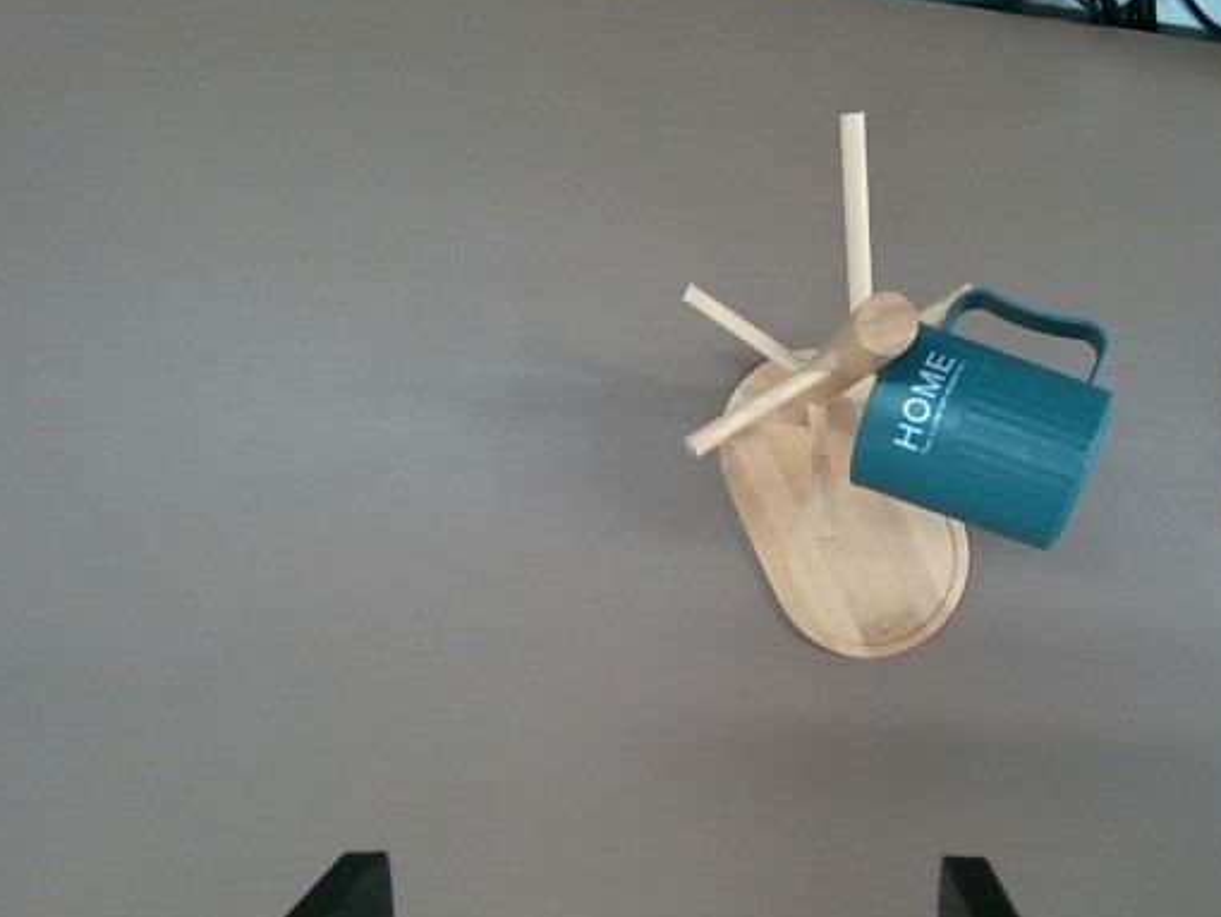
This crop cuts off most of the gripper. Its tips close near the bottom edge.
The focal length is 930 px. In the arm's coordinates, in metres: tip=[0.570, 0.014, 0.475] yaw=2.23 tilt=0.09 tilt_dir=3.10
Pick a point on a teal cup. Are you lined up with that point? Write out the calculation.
Teal cup: at (980, 436)
Where the gripper would land: (669, 640)
Offset right in the picture ≈ 0.135 m
Offset up in the picture ≈ 0.108 m
Picture right, in the arm's axes = (cos(yaw), sin(yaw)) = (cos(2.23), sin(2.23)) = (-0.612, 0.790)
Picture up, in the arm's axes = (-sin(yaw), cos(yaw)) = (-0.790, -0.612)
Move = offset right * picture right + offset up * picture up = 0.135 * (-0.612, 0.790) + 0.108 * (-0.790, -0.612) = (-0.168, 0.041) m
New position = tip + move = (0.570, 0.014) + (-0.168, 0.041) = (0.402, 0.055) m
Length of the move = sqrt((-0.168)^2 + 0.041^2) = 0.173 m
Lined up (within 0.02 m)? 0.173 >= 0.02, so no
